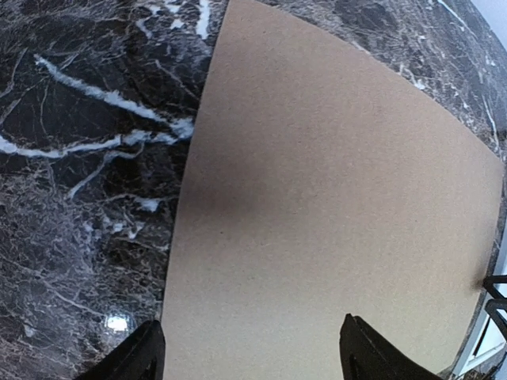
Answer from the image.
Operator: tcp to the brown backing board at pixel (338,195) along the approach axis, how far
A rough figure will do.
Robot: 0.08 m
Operator: Do I correct left or right to get aligned with the brown backing board at pixel (338,195)?
Robot: right
